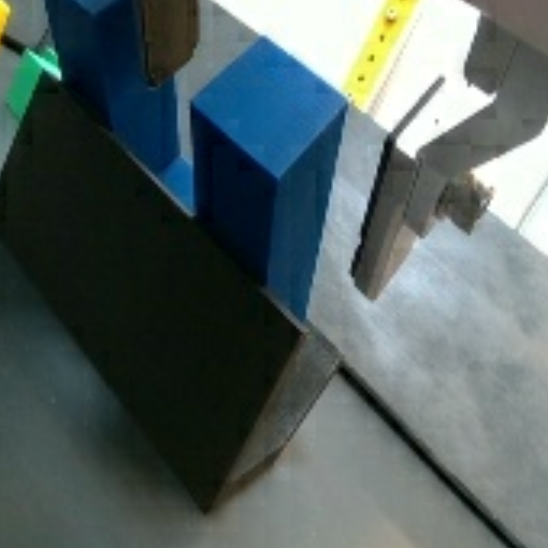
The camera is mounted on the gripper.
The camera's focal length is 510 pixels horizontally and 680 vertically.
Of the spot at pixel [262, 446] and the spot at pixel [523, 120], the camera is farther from the spot at pixel [262, 446].
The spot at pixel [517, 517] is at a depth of 333 millimetres.
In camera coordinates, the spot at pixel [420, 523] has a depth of 257 millimetres.
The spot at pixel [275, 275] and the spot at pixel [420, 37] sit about 498 millimetres from each other.
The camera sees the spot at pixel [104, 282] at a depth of 159 millimetres.
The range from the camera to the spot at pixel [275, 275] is 148 millimetres.
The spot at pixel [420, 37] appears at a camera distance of 573 millimetres.
